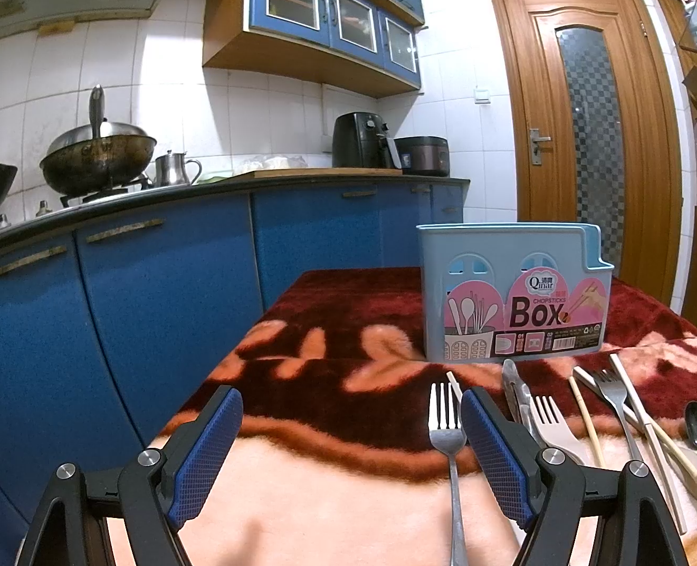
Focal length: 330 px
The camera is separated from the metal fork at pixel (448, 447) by 16.7 cm.
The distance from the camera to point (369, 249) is 102.5 cm.
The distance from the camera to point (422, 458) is 16.2 cm.
